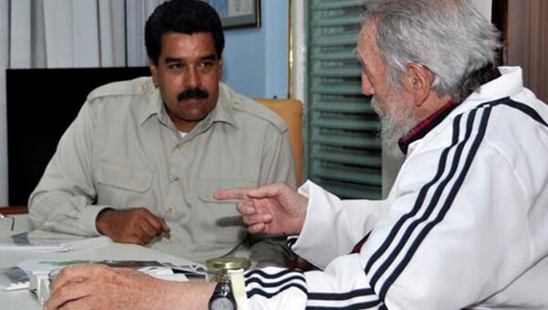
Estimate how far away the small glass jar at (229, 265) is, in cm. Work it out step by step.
Edge pixels: (206, 271), (250, 264)
Physical size ≈ 9.1 cm
Size in the image = √((250 − 206)² + (271 − 264)²) = 45 px
Focal length ≈ 870 px
Distance from the camera = focal length × physical size / size in the image = 870 × 9.1 / 45 = 175.9 cm
